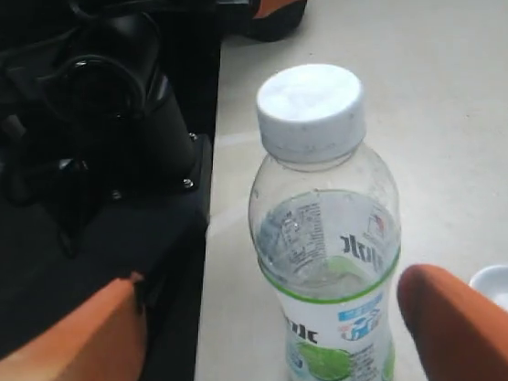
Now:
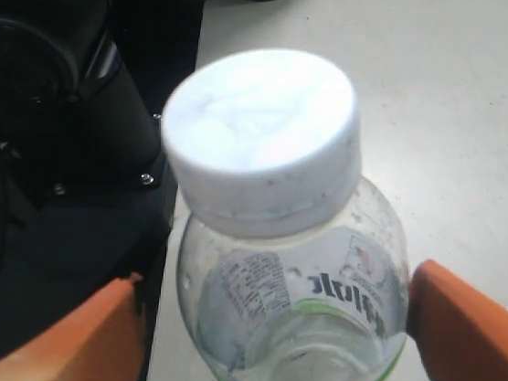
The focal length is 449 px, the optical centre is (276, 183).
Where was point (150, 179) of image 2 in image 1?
[190, 183]
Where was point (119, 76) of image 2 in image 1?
[169, 100]
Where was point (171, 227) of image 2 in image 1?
[208, 223]
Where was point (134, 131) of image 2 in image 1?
[178, 143]
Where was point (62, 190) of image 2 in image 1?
[118, 195]
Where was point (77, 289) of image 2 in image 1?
[136, 270]
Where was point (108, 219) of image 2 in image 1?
[157, 216]
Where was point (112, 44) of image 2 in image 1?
[164, 76]
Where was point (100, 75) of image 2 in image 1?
[158, 98]
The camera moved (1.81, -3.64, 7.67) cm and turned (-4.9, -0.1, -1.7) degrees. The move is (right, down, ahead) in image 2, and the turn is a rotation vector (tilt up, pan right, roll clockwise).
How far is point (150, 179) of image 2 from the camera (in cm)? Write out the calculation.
In image 1: (190, 183)
Lens distortion: small
Without the rotation = (190, 183) rotated by (4.9, 0.1, 1.7) degrees = (191, 142)
Parallax in x = 191 - 150 = 41 px
Pixels from centre = 191 - 276 = -85 px
Depth = (focal length * move right - pixels from centre * move ahead) / parallax = (449 * 1.81 - (-85) * 7.67) / 41 = (812.69 - (-651.95)) / 41 = 1464.64 / 41 = 35.7 cm
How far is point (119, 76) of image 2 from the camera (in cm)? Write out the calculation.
In image 1: (169, 100)
Lens distortion: small
Without the rotation = (169, 100) rotated by (4.9, 0.1, 1.7) degrees = (171, 56)
Parallax in x = 171 - 119 = 52 px
Pixels from centre = 171 - 276 = -105 px
Depth = (focal length * move right - pixels from centre * move ahead) / parallax = (449 * 1.81 - (-105) * 7.67) / 52 = (812.69 - (-805.35)) / 52 = 1618.04 / 52 = 31.1 cm
